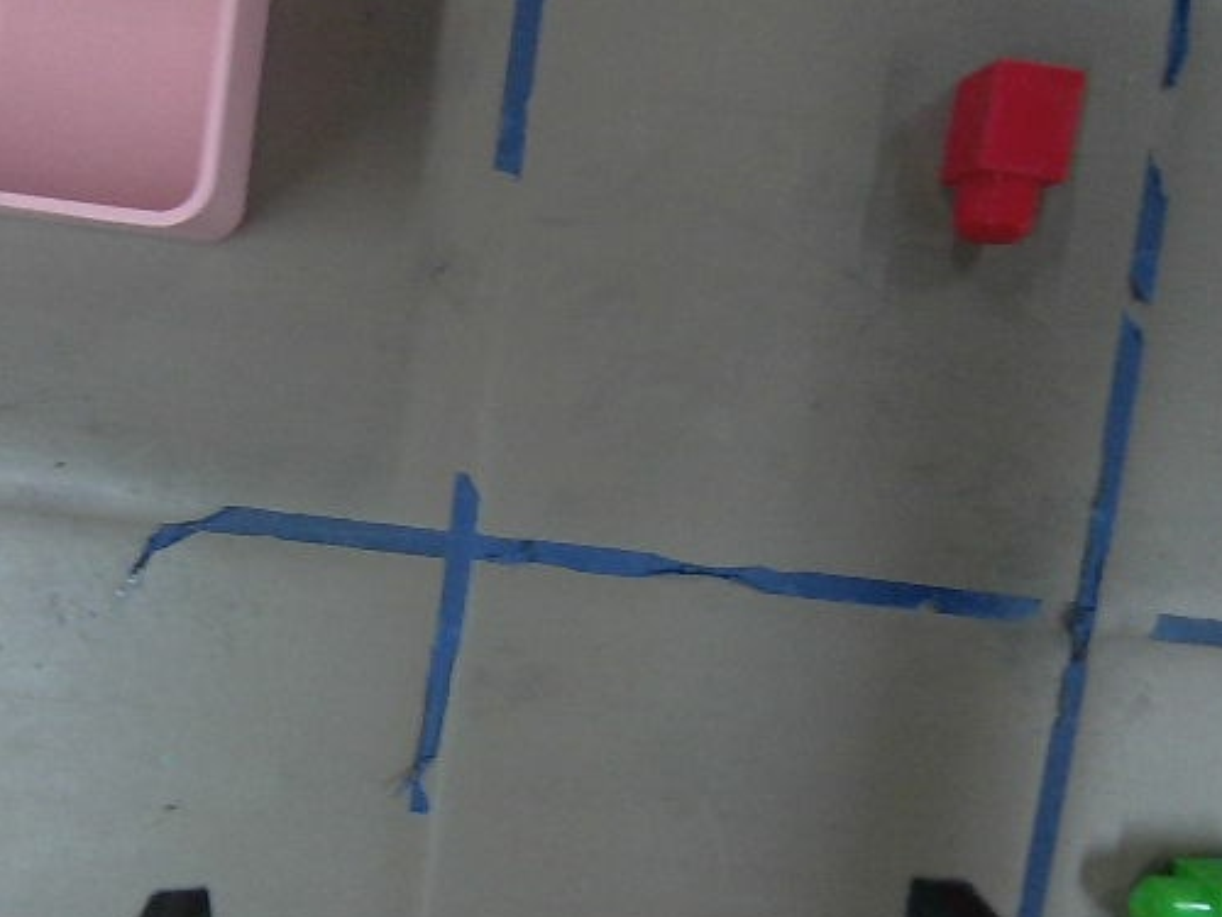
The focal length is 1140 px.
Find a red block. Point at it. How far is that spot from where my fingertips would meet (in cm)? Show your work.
Where the fingertips would meet: at (552, 910), depth ≈ 16.0 cm
Red block: at (1015, 108), depth ≈ 37.9 cm
Forward = object depth − fingertip depth = 37.9 − 16.0 = 21.9 cm
Right of the fingertips ≈ 17.1 cm
Down from the fingertips ≈ -18.9 cm
Distance = √(forward² + right² + down²) = √(21.9² + 17.1² + (-18.9)²) = 33.6 cm
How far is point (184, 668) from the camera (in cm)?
41.8
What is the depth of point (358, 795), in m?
0.42
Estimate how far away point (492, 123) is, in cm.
40.4
